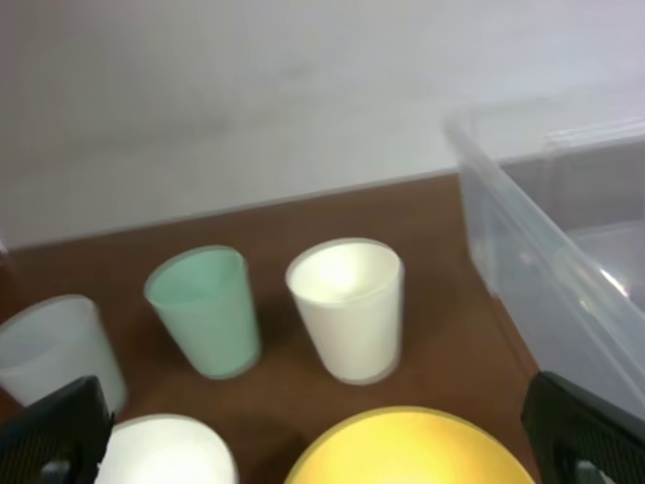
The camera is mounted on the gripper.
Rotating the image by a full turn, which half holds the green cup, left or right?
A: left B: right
A
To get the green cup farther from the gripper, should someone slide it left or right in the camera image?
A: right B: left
B
